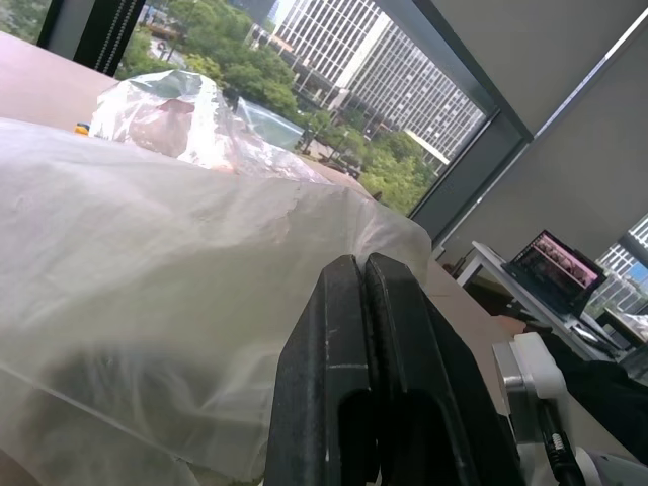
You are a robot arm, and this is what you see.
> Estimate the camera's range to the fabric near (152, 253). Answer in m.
It's roughly 0.107 metres from the lens.
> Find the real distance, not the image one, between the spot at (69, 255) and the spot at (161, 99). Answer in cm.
About 30.1 centimetres apart.
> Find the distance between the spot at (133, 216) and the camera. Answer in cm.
About 11.5 centimetres.
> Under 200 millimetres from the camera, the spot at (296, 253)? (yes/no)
yes
